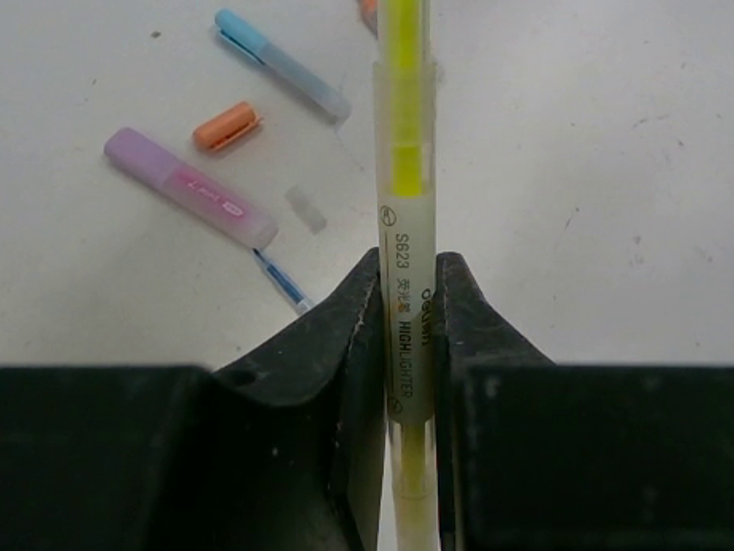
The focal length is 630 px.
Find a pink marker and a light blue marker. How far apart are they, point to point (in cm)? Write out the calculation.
Pink marker: at (191, 187), depth ~ 38.7 cm
Light blue marker: at (281, 62), depth ~ 44.0 cm
Gap in the image plane ~ 9.8 cm
Depth gap = 44.0 - 38.7 = 5.3 cm
Total distance = sqrt(gap in the image plane**2 + depth gap**2) = sqrt(9.8**2 + 5.3**2) = 11.1 cm
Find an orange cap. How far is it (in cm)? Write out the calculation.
Pixel: (228, 126)
Edge pixels: (196, 146), (255, 111)
Apparent size = sqrt((255 - 196)**2 + (146 - 111)**2) = 69 px
Real size ~ 4.4 cm
Distance = focal length * real size / apparent size = 630 * 4.4 / 69 = 40.2 cm
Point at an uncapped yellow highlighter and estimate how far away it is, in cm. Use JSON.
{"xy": [403, 110], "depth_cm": 9.7}
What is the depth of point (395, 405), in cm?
11.9
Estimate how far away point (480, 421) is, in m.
0.033
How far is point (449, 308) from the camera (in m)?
0.104
